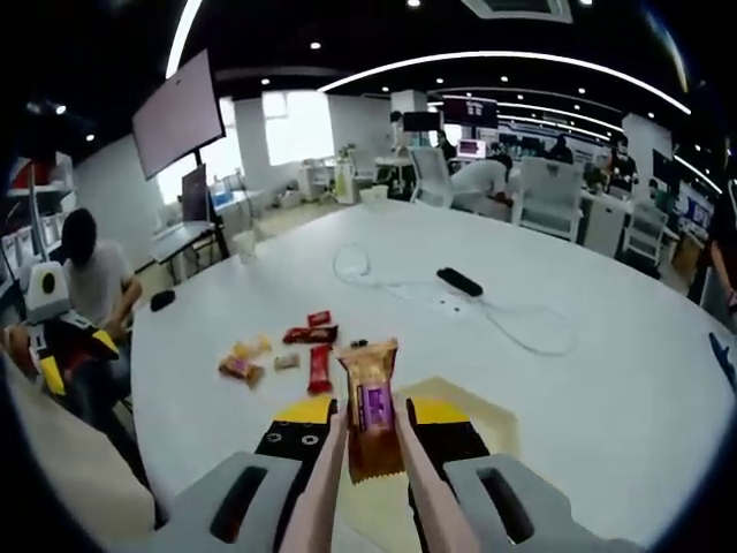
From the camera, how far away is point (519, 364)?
0.306 meters

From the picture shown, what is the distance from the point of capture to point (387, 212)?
98.1 centimetres

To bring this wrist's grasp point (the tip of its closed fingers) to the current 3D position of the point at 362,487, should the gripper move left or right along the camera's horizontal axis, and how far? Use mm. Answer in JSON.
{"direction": "left", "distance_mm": 21}

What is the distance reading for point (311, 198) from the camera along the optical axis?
4581 millimetres

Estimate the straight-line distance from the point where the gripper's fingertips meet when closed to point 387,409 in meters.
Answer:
0.019

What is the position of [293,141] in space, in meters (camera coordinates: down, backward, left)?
(-3.113, -4.408, 1.702)

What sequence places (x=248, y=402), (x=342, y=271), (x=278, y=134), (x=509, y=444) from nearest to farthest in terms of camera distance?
(x=509, y=444) → (x=248, y=402) → (x=342, y=271) → (x=278, y=134)

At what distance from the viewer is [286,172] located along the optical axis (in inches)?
180.29

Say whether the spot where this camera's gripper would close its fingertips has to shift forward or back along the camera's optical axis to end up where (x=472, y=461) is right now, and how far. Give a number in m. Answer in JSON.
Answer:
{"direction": "back", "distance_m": 0.074}

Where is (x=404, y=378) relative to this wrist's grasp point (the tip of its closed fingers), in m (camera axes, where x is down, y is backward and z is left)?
(0.073, -0.191, -0.034)

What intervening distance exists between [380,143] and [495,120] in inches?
178.87

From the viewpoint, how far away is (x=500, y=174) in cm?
167.6

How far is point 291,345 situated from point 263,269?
342 millimetres

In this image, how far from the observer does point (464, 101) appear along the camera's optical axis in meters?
1.934

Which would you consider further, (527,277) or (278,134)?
(278,134)

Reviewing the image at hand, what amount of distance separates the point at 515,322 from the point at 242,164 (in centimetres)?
511.9

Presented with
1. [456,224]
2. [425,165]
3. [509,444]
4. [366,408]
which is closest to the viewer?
[366,408]

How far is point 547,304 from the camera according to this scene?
16.07 inches

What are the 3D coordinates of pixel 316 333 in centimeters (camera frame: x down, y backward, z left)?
(7.9, -39.2, 9.2)

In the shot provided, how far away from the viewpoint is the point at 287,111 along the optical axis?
403.1cm

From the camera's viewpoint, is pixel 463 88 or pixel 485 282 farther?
pixel 463 88

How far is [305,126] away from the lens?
14.575 ft

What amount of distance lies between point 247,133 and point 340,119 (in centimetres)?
230.7

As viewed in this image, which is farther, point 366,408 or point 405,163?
point 405,163

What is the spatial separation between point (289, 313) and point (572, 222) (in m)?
1.786

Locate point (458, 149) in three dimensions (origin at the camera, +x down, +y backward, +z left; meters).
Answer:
(-1.568, -2.370, -0.998)

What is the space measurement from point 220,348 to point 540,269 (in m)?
0.753
